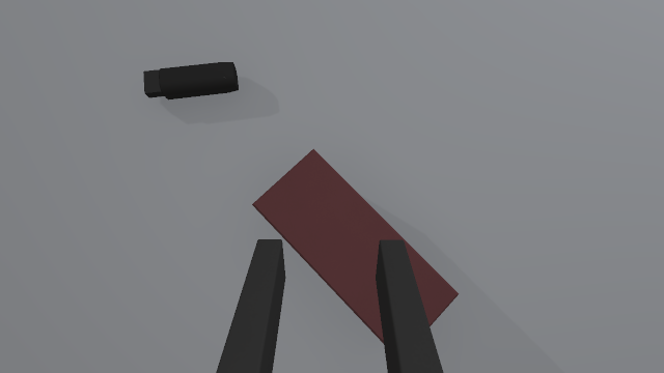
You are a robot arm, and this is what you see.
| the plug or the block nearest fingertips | The block. |
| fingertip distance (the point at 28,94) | 216 millimeters. |
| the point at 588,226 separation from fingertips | 180 millimeters. |
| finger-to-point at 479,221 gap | 127 millimeters. |
